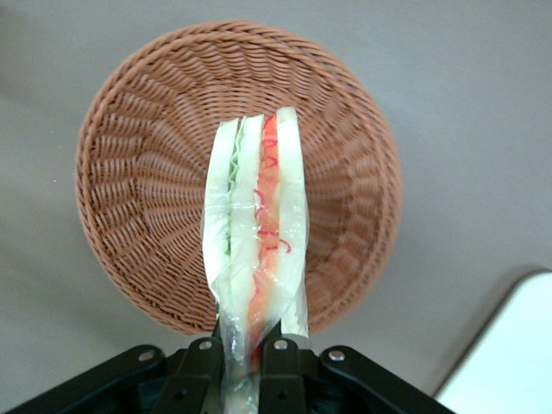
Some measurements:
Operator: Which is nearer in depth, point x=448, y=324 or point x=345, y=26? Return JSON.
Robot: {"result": "point x=345, y=26"}
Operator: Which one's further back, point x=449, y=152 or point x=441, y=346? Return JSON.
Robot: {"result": "point x=441, y=346"}
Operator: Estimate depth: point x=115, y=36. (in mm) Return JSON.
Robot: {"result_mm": 323}
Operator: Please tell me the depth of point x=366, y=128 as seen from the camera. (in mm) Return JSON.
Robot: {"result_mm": 267}
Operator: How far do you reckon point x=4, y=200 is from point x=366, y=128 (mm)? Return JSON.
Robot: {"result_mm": 401}
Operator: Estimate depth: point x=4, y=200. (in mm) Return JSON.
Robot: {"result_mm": 379}
